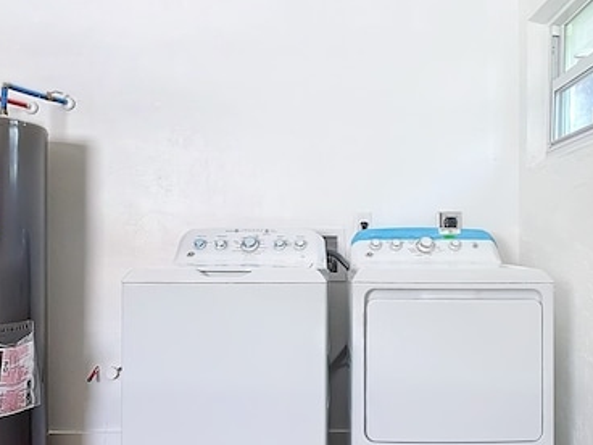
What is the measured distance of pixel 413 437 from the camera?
145 centimetres

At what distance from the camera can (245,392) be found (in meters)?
1.50

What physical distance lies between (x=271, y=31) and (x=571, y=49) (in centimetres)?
122

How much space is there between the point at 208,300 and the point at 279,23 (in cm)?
131

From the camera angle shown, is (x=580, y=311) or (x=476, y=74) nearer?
(x=580, y=311)

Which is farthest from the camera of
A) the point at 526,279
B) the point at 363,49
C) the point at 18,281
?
the point at 363,49

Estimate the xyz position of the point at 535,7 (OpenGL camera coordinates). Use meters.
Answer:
(0.93, 0.83, -1.97)

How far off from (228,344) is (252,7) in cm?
147

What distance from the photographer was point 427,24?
221 centimetres

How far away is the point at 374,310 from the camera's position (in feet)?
4.89

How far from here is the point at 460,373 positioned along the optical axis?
4.74 ft

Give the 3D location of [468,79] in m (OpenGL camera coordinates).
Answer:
(0.74, 0.61, -2.19)

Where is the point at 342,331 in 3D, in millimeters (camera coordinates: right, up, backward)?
(198, -459, -2143)

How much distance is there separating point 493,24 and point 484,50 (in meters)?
0.12

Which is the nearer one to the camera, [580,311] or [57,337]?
[580,311]

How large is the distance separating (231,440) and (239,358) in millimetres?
241

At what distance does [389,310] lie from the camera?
149cm

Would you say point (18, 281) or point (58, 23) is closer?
point (18, 281)

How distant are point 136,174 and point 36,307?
2.15ft

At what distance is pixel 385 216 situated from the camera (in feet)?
7.14

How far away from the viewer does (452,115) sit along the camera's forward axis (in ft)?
7.19

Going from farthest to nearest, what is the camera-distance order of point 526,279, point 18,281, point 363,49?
point 363,49
point 18,281
point 526,279

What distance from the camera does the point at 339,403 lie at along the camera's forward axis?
84.6 inches
